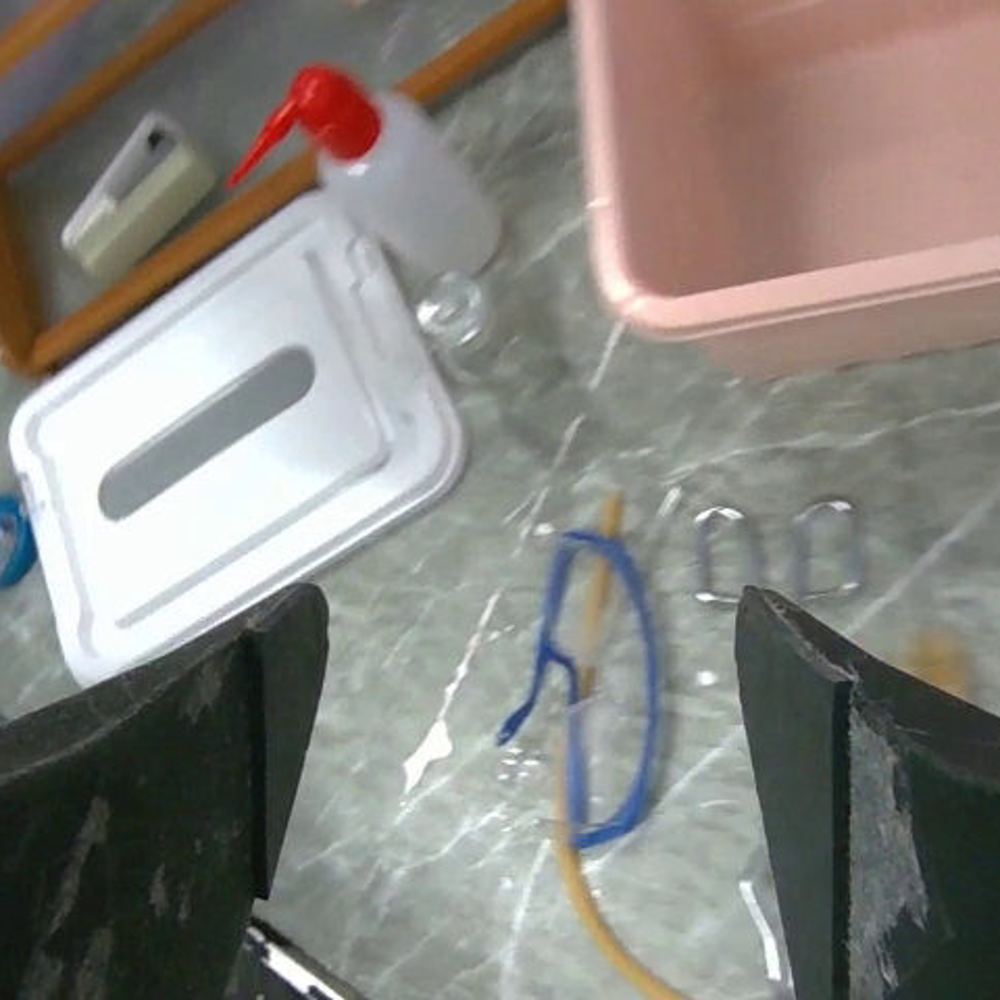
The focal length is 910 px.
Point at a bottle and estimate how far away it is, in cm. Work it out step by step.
Location: (396, 182)
Endpoints: (358, 224), (411, 102)
Apparent span = sqrt((411 - 358)^2 + (224 - 102)^2) = 133 px
Physical span ≈ 6.3 cm
Distance = focal length * physical span / apparent span = 910 * 6.3 / 133 = 43.1 cm
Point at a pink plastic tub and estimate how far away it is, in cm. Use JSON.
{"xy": [901, 176], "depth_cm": 44.0}
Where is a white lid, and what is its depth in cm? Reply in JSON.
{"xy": [244, 436], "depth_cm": 53.1}
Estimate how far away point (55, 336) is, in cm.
58.8
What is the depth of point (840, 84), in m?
0.46
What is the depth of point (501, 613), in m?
0.47
